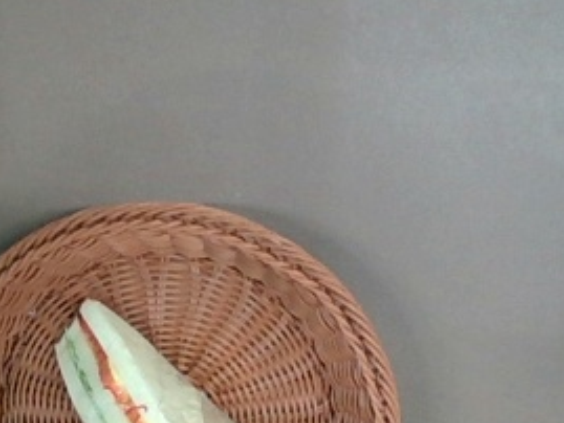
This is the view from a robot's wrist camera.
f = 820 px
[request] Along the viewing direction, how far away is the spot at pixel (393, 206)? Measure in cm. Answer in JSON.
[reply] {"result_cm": 52.7}
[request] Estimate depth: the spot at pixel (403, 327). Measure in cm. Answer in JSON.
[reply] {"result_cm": 53.7}
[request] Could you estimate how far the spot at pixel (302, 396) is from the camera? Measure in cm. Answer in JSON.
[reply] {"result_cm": 52.9}
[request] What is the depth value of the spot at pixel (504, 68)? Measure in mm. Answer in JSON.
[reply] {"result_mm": 520}
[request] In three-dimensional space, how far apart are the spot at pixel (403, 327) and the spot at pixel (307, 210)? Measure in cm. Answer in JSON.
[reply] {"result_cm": 10.0}
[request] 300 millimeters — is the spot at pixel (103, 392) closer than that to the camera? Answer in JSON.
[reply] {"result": false}
